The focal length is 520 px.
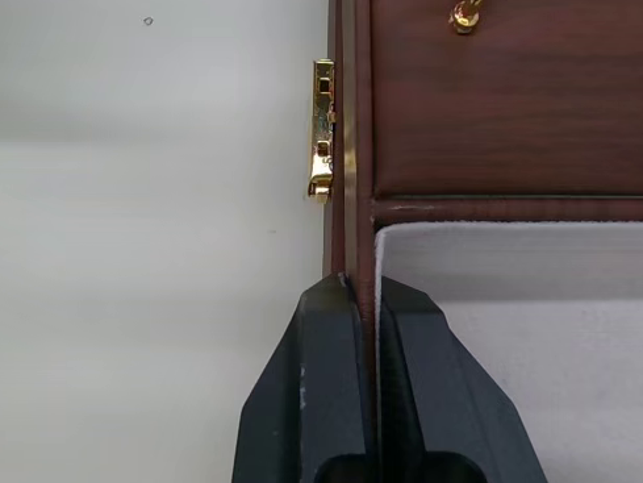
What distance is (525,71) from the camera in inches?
3.61

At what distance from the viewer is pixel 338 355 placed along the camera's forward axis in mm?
67

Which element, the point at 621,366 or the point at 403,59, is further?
the point at 621,366

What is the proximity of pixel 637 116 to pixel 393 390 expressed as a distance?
6.6cm

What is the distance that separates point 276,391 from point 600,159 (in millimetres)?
67

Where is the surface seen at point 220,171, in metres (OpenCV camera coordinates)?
(-0.035, -0.024, 0.178)

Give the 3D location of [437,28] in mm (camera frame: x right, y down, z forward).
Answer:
(21, -38, 92)

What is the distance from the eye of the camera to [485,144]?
8.7 centimetres

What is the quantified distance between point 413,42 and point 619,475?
0.341 ft

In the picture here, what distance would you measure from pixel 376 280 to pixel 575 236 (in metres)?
0.044

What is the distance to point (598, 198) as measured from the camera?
0.085 metres

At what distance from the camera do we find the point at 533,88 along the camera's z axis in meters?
0.091

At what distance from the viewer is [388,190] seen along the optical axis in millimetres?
83

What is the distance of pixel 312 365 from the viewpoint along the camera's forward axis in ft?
0.217

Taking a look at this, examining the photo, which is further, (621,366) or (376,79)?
(621,366)

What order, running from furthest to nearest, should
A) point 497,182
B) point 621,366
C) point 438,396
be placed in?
point 621,366 → point 497,182 → point 438,396

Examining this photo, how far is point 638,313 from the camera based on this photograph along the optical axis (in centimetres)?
11.8

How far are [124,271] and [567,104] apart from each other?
0.138 metres

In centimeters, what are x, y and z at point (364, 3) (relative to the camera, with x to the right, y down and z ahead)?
(0.8, -4.2, 9.2)

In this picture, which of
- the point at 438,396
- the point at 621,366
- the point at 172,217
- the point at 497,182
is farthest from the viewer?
the point at 172,217

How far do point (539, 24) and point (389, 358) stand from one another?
0.224 ft

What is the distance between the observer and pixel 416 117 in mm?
87

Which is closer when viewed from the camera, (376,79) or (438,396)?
(438,396)
